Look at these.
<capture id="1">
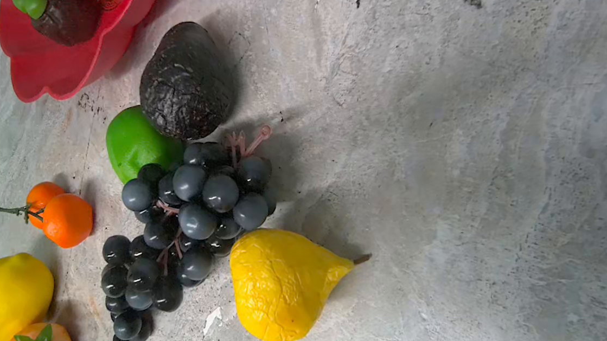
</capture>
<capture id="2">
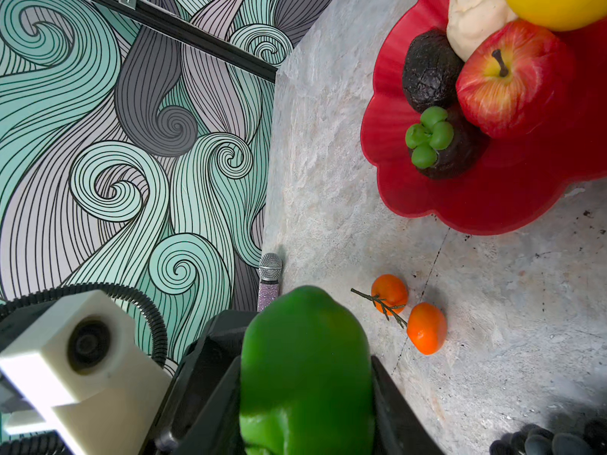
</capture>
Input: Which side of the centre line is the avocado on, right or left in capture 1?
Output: Left
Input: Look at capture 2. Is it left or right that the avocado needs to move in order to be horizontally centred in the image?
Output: Left
